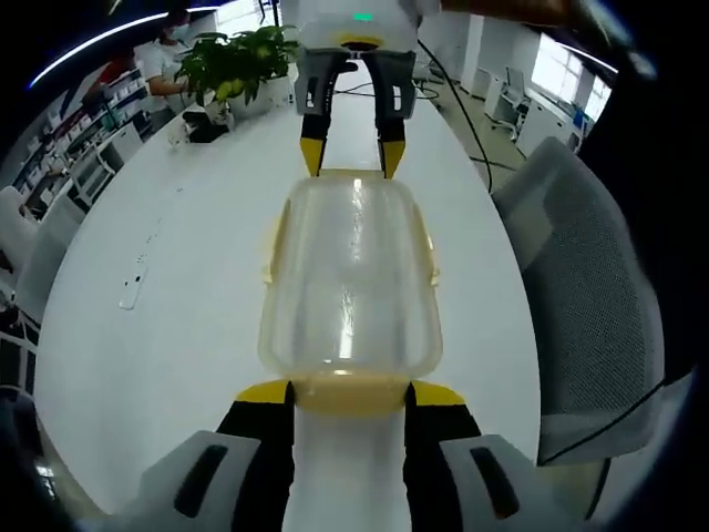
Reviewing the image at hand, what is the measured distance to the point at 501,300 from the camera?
0.819ft

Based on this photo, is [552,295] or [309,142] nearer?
[309,142]

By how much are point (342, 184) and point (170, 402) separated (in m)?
0.309

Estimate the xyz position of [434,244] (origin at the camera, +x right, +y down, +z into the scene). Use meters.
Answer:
(0.108, -0.038, 0.291)

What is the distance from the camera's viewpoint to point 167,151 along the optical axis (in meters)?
0.493

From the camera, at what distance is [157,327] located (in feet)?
0.744

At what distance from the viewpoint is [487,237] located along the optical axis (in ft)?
0.986

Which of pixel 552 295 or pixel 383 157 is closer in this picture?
pixel 383 157

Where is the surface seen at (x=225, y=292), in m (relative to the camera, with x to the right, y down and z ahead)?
(-0.152, 0.022, 0.255)

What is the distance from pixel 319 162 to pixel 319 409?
0.192 metres

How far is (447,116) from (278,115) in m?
2.799

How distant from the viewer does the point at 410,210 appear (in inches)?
7.62

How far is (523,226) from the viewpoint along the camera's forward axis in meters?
0.313

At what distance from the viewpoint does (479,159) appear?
6.059 ft

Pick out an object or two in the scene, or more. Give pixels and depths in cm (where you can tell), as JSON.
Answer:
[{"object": "dark cable", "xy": [470, 122]}, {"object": "potted plant", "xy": [238, 60]}, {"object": "yellow latch", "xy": [350, 390], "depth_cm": 10.6}, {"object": "clear plastic food container", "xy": [350, 277]}, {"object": "long white table", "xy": [165, 333], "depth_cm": 22.4}, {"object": "grey mesh chair", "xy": [597, 299]}]

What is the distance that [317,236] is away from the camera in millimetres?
178

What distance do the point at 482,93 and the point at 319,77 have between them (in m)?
4.714

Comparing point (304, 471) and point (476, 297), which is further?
point (476, 297)
